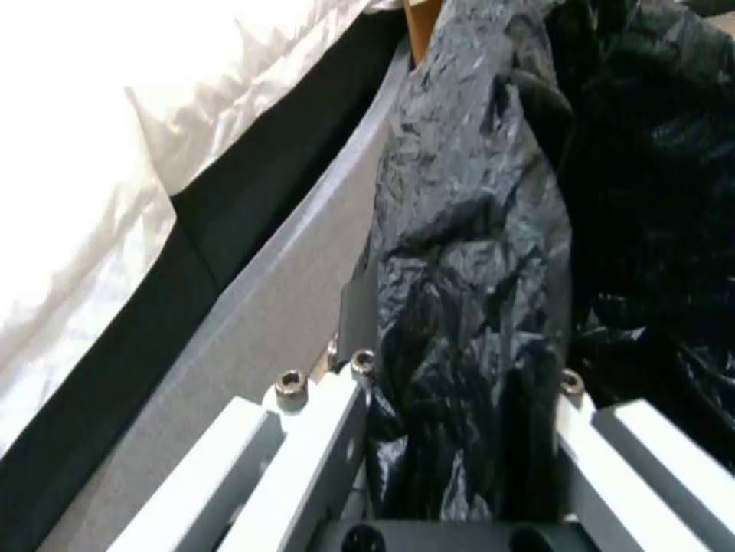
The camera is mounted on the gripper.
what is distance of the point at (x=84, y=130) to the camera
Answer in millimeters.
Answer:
roughly 318mm
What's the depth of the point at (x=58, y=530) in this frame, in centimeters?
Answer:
roughly 37cm
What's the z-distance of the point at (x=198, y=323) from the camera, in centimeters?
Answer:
roughly 50cm
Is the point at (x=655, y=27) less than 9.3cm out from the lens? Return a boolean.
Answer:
false
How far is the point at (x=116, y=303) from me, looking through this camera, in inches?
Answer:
roughly 14in
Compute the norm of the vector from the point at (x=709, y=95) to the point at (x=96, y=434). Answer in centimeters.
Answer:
roughly 53cm
